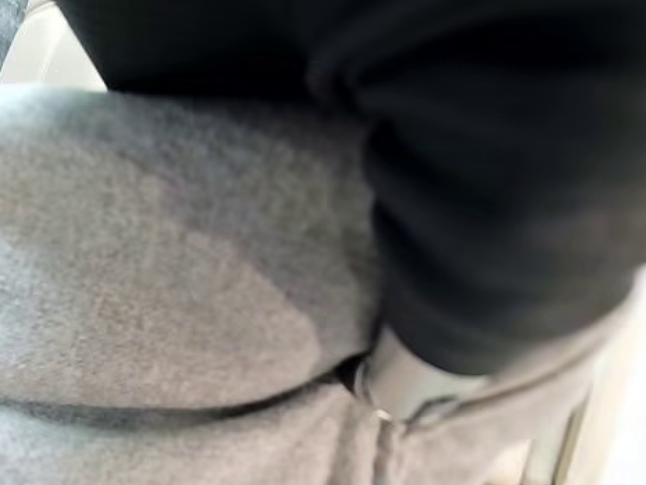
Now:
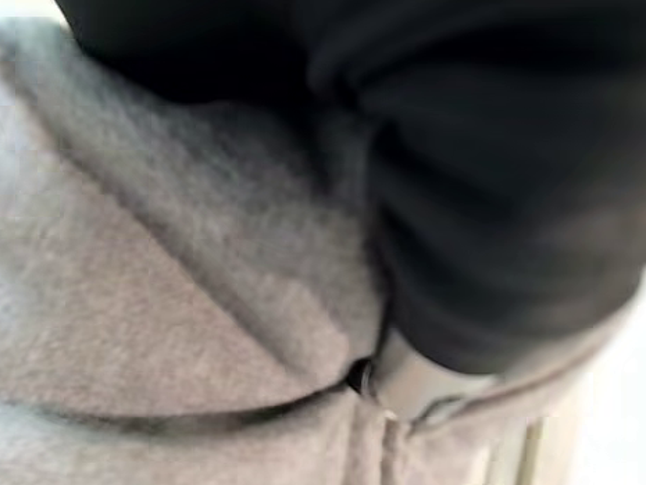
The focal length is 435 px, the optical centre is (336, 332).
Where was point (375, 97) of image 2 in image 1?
on the gripper
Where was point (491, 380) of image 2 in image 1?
on the gripper
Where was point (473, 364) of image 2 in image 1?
on the gripper
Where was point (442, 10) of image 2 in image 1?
on the gripper
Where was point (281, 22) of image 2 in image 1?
on the gripper
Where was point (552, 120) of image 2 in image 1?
on the gripper
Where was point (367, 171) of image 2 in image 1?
on the gripper
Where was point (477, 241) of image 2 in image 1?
on the gripper
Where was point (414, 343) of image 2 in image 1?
on the gripper
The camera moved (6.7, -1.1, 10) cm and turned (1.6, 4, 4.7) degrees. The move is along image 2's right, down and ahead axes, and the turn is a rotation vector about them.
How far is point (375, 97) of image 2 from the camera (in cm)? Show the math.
Match in image 1: it moves with the camera, so can't triangulate
Depth by eye: about 5.8 cm
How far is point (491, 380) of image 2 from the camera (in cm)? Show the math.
Match in image 1: it moves with the camera, so can't triangulate
Depth by eye: about 8.1 cm
